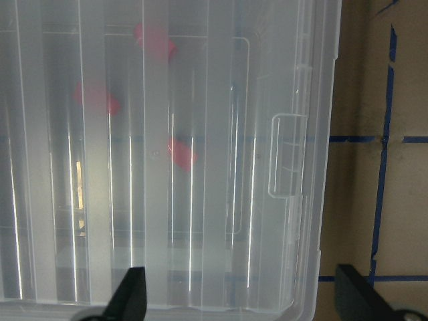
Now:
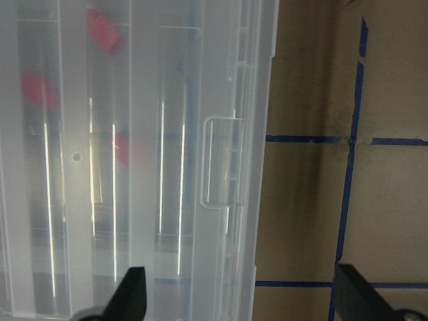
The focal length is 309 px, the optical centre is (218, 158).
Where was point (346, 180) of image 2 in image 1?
[380, 177]
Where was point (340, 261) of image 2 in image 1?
[375, 256]
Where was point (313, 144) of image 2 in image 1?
[349, 143]
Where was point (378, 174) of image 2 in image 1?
[410, 171]
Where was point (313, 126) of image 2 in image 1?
[348, 127]
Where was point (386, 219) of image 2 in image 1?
[419, 213]
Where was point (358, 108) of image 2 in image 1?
[389, 109]
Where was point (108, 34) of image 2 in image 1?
[164, 45]
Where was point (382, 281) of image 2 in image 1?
[416, 274]
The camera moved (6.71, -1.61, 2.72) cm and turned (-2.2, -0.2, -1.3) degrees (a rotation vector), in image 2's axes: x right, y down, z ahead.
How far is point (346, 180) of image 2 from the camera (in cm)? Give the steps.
Same point in image 1: (380, 177)
Lens distortion: small
Corrected for the turn = (380, 177) rotated by (2.2, 0.2, 1.3) degrees = (381, 169)
Parallax in x = 381 - 346 = 35 px
Pixels from centre = 381 - 218 = 163 px
Depth = (focal length * move right - pixels from centre * move ahead) / parallax = (309 * 6.71 - 163 * 2.72) / 35 = (2073.39 - 443.36) / 35 = 1630.03 / 35 = 46.6 cm
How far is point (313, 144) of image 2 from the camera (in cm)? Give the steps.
Same point in image 1: (349, 143)
Lens distortion: small
Corrected for the turn = (349, 143) rotated by (2.2, 0.2, 1.3) degrees = (351, 134)
Parallax in x = 351 - 313 = 38 px
Pixels from centre = 351 - 218 = 133 px
Depth = (focal length * move right - pixels from centre * move ahead) / parallax = (309 * 6.71 - 133 * 2.72) / 38 = (2073.39 - 361.76) / 38 = 1711.63 / 38 = 45.0 cm
